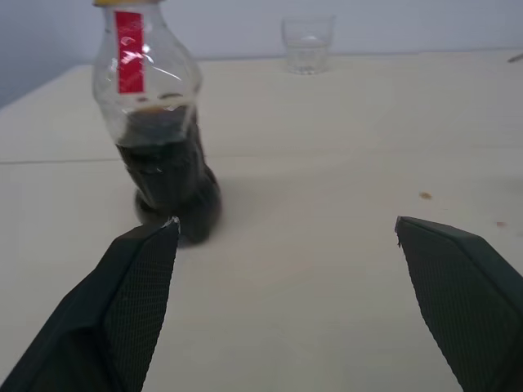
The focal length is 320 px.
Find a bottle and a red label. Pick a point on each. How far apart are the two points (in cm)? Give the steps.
Bottle: pixel (145, 73), depth ≈ 17.0 cm
Red label: pixel (129, 22), depth ≈ 16.1 cm
Offset in the image plane ≈ 2.3 cm
Depth offset = 17.0 - 16.1 = 0.9 cm
Distance = √(offset in the image plane² + depth offset²) = √(2.3² + 0.9²) = 2.5 cm
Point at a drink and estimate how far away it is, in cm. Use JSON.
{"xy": [160, 150], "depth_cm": 18.5}
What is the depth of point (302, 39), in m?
0.501
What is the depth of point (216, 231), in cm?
23.2
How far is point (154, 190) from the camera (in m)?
0.200
